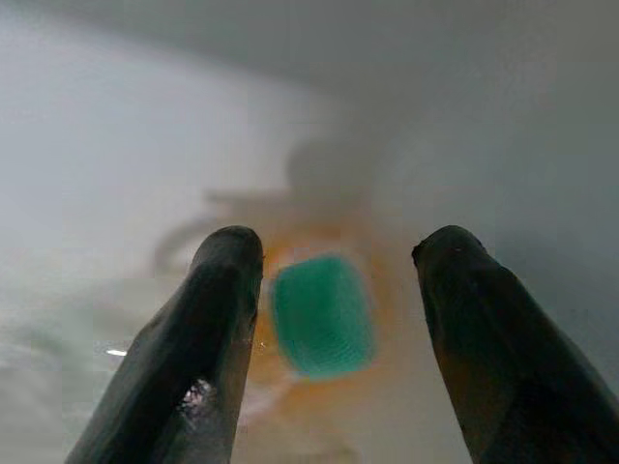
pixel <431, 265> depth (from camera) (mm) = 88
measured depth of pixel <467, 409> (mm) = 71
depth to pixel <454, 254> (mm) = 84
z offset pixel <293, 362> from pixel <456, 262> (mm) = 20
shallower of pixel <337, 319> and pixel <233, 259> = pixel <233, 259>
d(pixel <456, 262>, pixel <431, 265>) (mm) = 8
